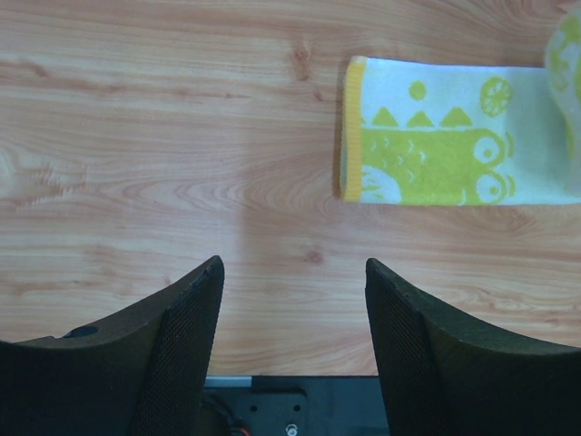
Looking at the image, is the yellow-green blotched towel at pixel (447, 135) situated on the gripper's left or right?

Right.

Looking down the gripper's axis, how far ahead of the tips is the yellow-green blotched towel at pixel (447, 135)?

18.5cm.

